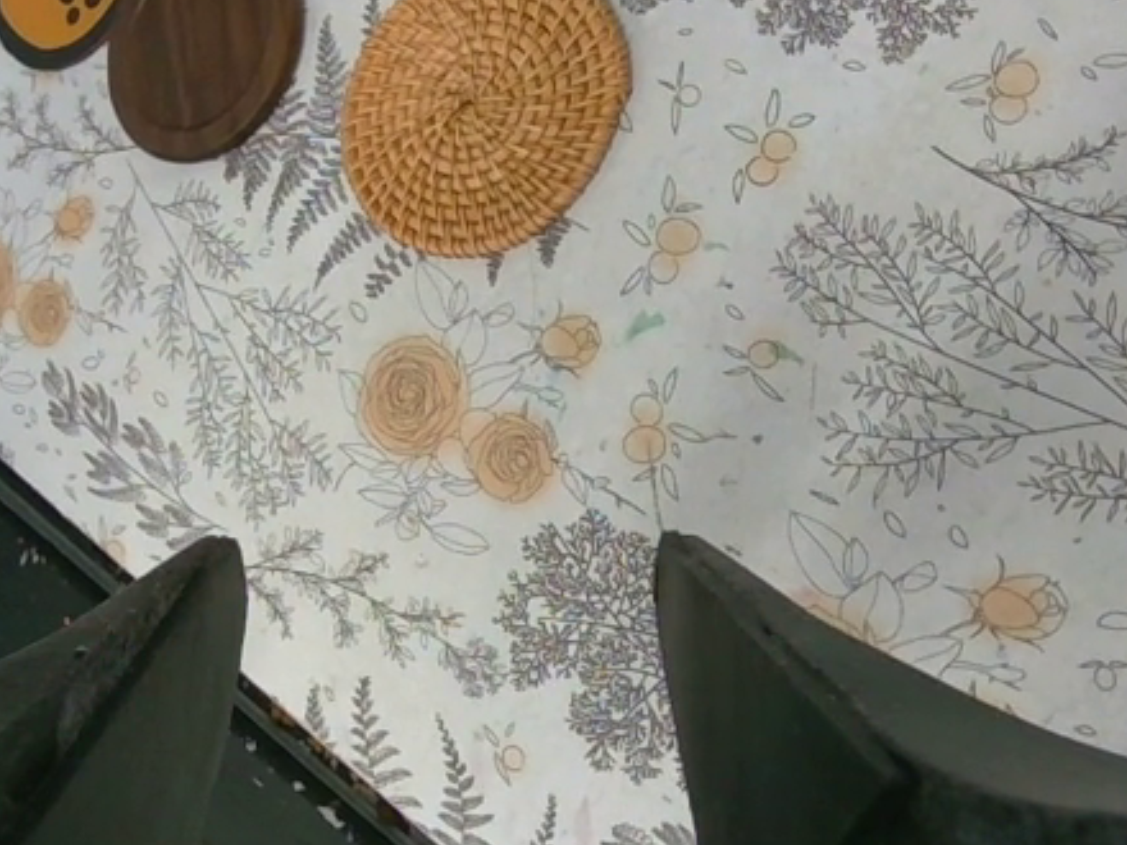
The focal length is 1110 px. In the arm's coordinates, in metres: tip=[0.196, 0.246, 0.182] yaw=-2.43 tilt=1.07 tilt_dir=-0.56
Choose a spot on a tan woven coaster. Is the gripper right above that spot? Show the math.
Tan woven coaster: pixel (493, 75)
Spot straight below the gripper: (765, 552)
Error right in the picture ~ -0.076 m
Error up in the picture ~ 0.149 m
Picture right, in the arm's axes = (cos(yaw), sin(yaw)) = (cos(-2.43), sin(-2.43)) = (-0.757, -0.653)
Picture up, in the arm's axes = (-sin(yaw), cos(yaw)) = (0.653, -0.757)
Move = error right * picture right + error up * picture up = -0.076 * (-0.757, -0.653) + 0.149 * (0.653, -0.757) = (0.155, -0.063) m
Goal = tip + move = (0.196, 0.246) + (0.155, -0.063) = (0.351, 0.183) m
Length of the move = sqrt(0.155**2 + (-0.063)**2) = 0.167 m
Lined up (within 0.02 m)? 0.167 >= 0.02, so no
